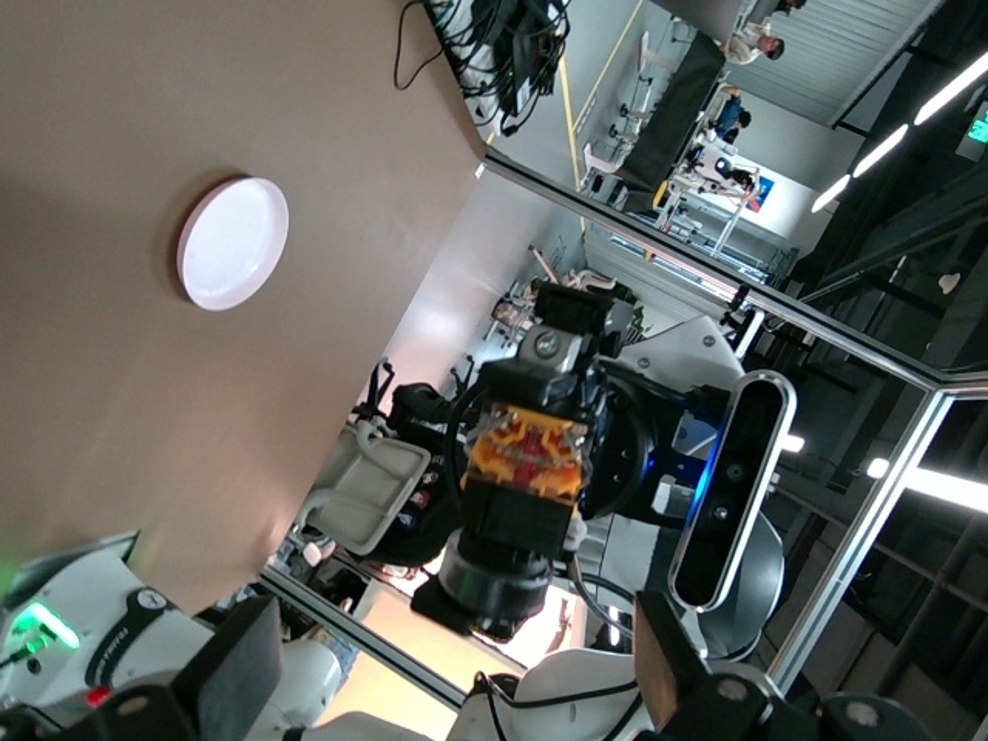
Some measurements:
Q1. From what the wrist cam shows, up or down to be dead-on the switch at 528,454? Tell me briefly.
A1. Should be up.

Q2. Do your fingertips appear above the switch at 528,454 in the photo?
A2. No.

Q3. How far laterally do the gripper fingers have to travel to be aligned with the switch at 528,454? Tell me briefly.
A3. It comes to 2.3 cm to the right.

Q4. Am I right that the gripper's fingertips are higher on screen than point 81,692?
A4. Yes.

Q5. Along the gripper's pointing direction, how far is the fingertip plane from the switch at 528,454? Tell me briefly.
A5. Close to 9.1 cm.

